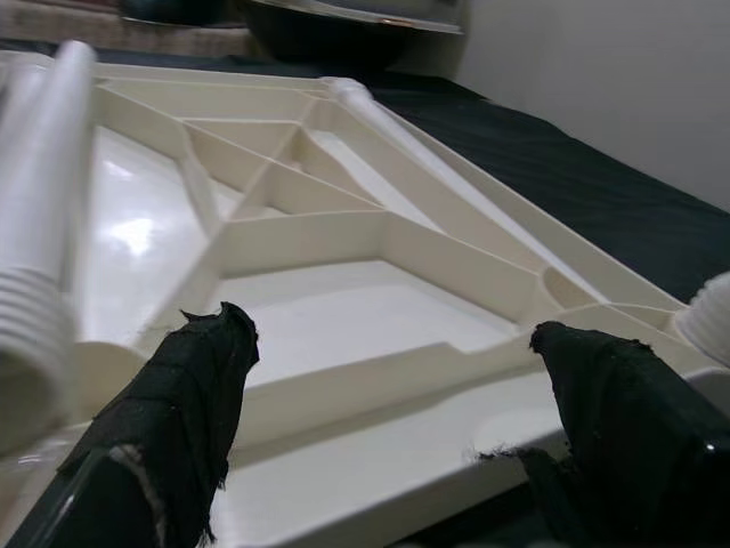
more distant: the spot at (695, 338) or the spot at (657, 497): the spot at (695, 338)
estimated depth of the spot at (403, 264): 287 millimeters
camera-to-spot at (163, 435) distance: 62 millimeters
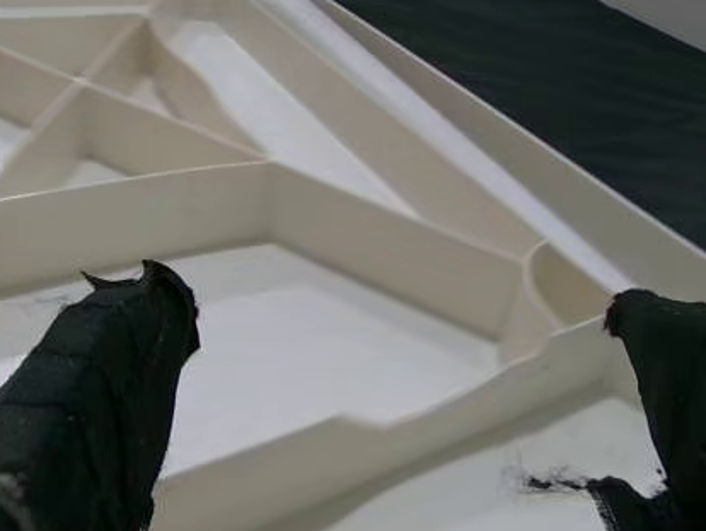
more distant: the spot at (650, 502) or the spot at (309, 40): the spot at (309, 40)
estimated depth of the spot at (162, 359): 93 millimeters
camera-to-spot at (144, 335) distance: 87 millimeters
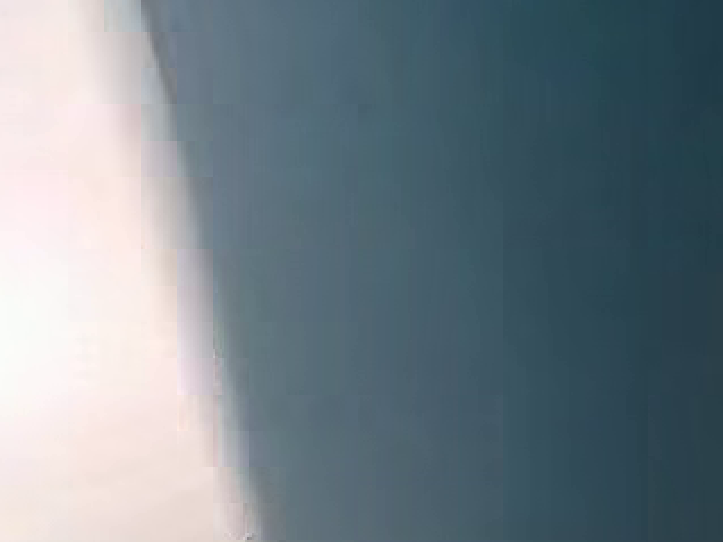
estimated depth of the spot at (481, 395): 49 millimeters
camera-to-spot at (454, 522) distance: 52 millimeters
